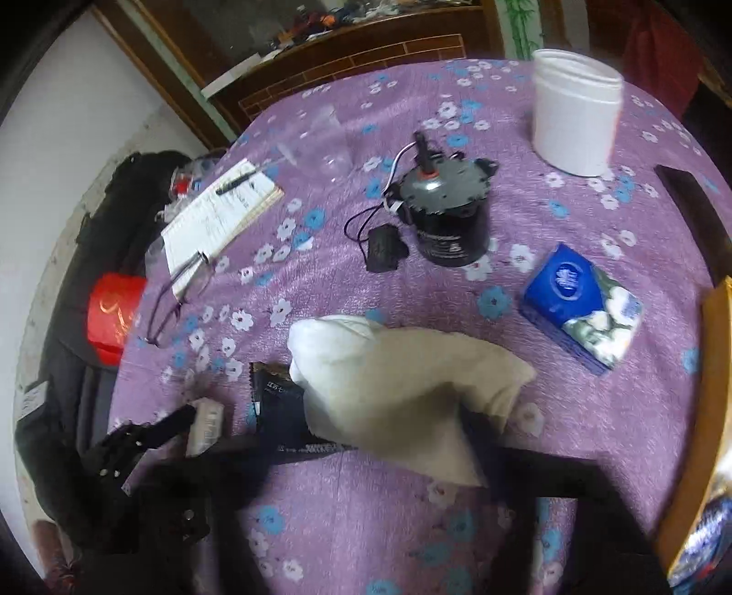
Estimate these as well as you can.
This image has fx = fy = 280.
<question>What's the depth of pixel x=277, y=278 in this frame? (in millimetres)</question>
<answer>I'd say 239 mm.</answer>
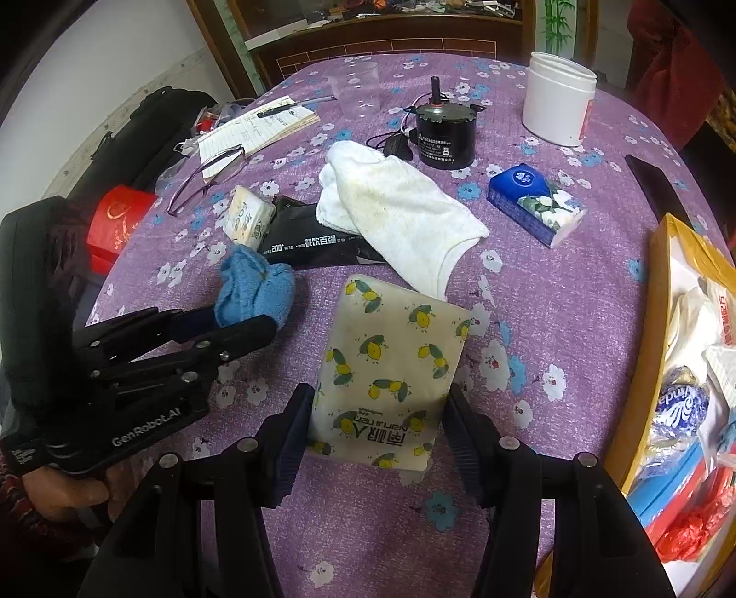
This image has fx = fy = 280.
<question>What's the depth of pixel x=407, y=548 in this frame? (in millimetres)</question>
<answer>I'd say 123 mm.</answer>
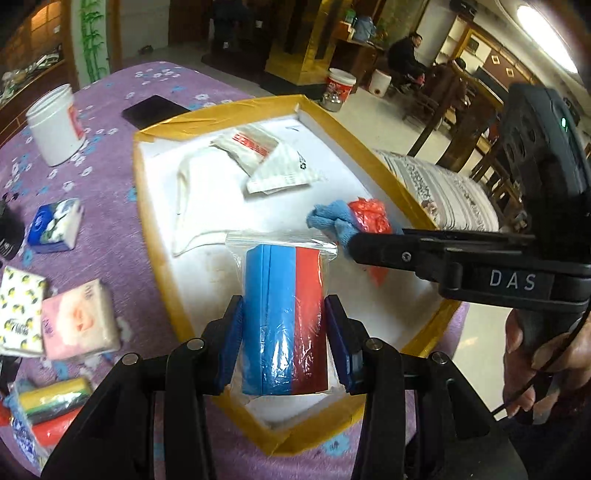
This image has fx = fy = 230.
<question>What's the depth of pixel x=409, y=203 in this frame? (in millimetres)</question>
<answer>I'd say 211 mm.</answer>
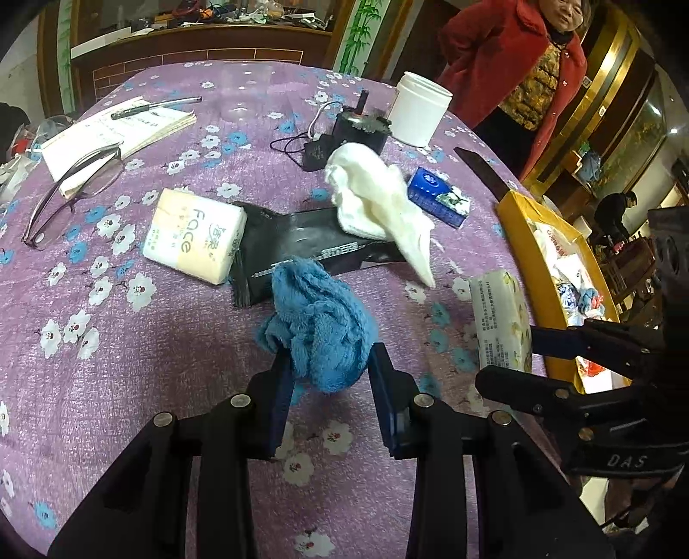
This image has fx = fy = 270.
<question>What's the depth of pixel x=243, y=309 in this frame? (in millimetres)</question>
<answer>I'd say 160 mm.</answer>
